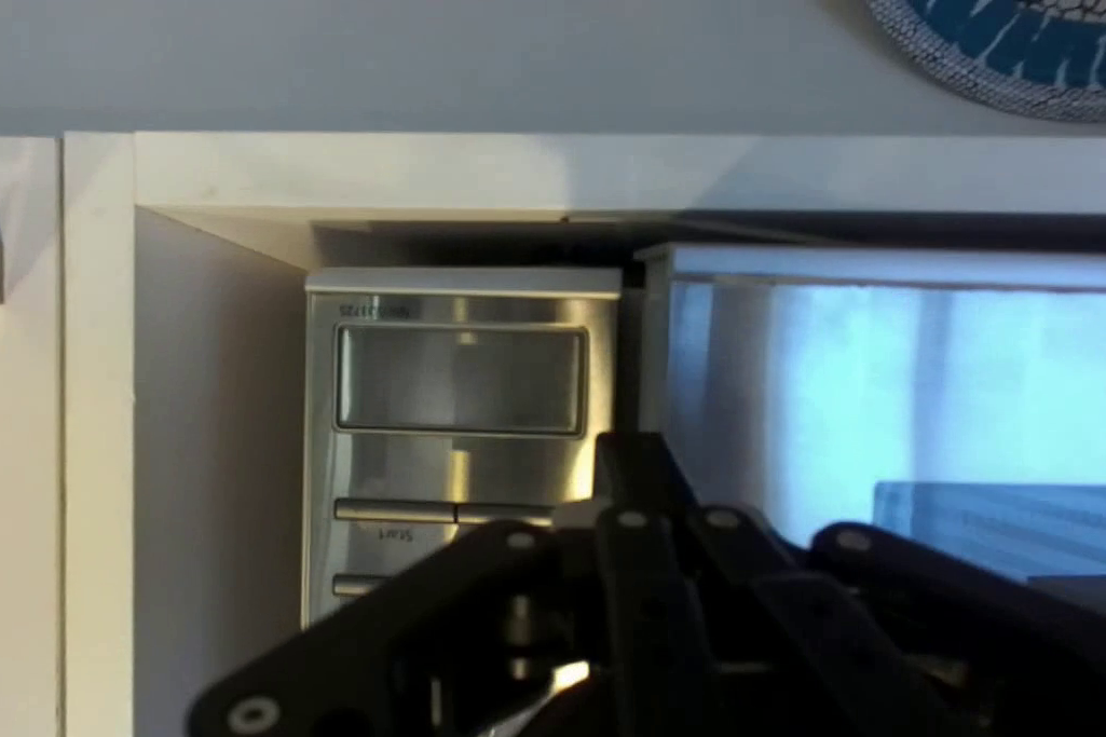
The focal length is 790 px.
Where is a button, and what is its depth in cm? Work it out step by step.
Pixel: (351, 508)
Opposite edges: (334, 509), (453, 512)
Size in pixels = sqrt((453 - 334)^2 + (512 - 509)^2) = 119 px
Real size ≈ 3.3 cm
Depth = focal length * real size / size in pixels = 790 * 3.3 / 119 = 21.9 cm
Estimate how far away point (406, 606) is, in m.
0.104
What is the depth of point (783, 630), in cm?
9.4
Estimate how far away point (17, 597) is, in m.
0.213
